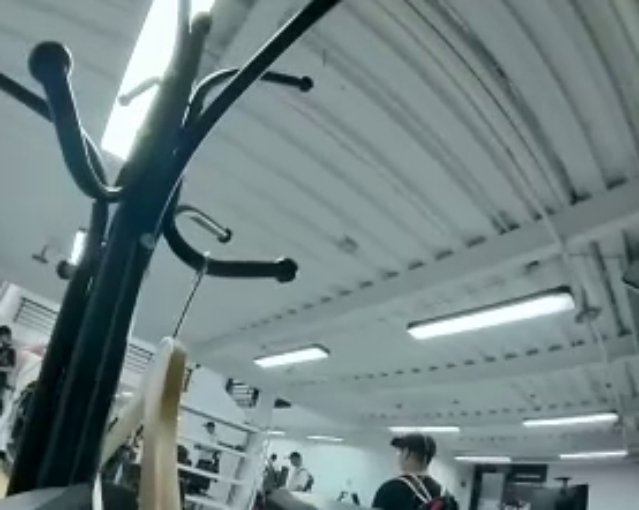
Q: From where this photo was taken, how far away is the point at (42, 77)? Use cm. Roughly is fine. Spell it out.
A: Twelve centimetres.
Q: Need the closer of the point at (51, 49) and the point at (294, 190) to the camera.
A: The point at (51, 49).
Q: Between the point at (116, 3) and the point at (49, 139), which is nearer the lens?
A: The point at (116, 3).
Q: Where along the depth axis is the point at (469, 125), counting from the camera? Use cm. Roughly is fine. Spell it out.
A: One hundred eighty-five centimetres.
